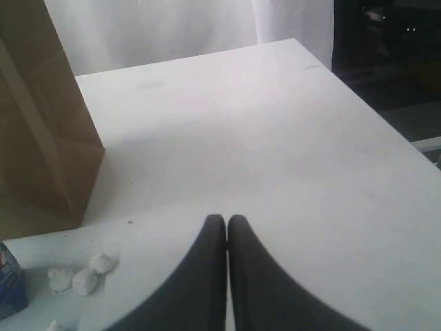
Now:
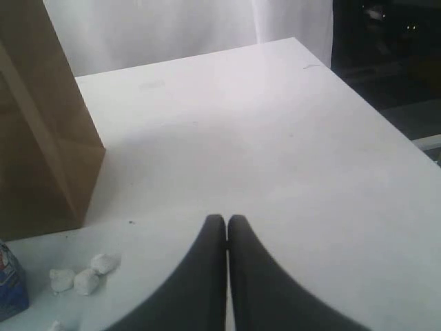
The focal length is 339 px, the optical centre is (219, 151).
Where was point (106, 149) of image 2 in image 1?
[105, 149]
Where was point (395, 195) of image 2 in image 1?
[395, 197]
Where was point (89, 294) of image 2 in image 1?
[88, 294]
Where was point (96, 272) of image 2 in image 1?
[94, 271]
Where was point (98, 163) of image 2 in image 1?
[98, 162]
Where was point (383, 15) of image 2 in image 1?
[383, 17]
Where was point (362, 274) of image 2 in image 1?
[361, 276]
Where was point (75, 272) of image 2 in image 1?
[74, 272]
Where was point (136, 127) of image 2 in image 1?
[136, 127]
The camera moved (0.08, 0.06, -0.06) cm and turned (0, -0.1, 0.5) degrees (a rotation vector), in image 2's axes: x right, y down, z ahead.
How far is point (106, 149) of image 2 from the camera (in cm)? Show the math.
In image 1: (105, 149)
Lens distortion: small
With the camera's turn undone = (105, 149) rotated by (0, 0.1, -0.5) degrees = (106, 150)
Parallax in y = 150 - 149 = 1 px, too small to triangulate
Depth ≈ 47.0 cm
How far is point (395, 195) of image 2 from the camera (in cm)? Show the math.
In image 1: (395, 197)
Lens distortion: small
With the camera's turn undone = (395, 197) rotated by (0, 0.1, -0.5) degrees = (396, 196)
Parallax in x = 396 - 395 = 1 px, too small to triangulate
Depth ≈ 33.7 cm
